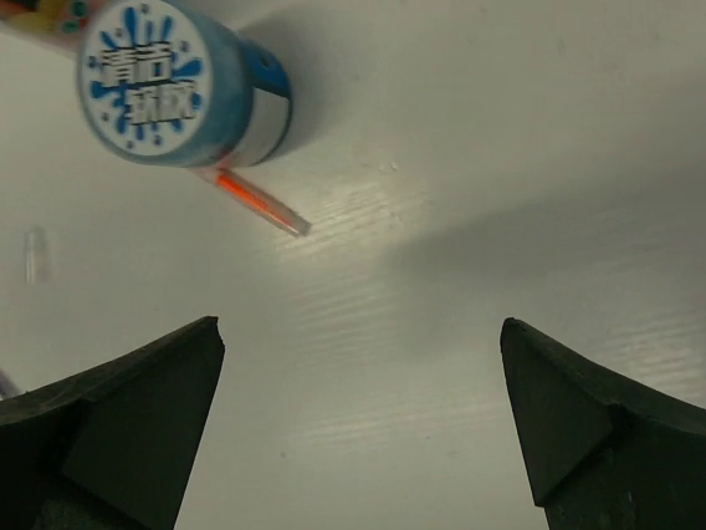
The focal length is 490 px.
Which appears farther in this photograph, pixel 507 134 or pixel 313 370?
pixel 313 370

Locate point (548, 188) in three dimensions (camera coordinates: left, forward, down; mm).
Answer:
(-90, 220, -35)

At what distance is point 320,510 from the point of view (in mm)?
287

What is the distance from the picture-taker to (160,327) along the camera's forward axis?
29.5 cm

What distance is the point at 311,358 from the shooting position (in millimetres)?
270

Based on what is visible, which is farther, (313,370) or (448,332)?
(313,370)

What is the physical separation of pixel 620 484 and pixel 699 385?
187mm

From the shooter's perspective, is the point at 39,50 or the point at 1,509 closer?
the point at 1,509

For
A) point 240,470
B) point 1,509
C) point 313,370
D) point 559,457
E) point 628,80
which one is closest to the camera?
point 1,509

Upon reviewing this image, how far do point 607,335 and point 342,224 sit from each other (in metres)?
0.139

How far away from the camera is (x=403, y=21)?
22.5 cm

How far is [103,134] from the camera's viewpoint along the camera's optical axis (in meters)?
0.201

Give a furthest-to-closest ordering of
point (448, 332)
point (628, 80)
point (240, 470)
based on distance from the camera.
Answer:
point (240, 470), point (448, 332), point (628, 80)

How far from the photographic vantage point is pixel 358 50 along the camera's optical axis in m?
0.234

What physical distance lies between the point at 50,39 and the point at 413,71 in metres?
0.157

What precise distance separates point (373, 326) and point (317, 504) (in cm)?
11.7

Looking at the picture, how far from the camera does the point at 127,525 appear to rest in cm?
9.7

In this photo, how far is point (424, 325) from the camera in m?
0.248

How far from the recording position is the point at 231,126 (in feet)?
0.661

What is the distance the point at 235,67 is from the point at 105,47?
5.0cm

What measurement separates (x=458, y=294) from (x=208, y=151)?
133mm

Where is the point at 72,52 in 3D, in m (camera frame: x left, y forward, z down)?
(0.127, 0.226, -0.096)

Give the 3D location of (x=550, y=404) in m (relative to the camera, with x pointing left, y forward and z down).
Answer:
(-0.043, 0.104, 0.031)
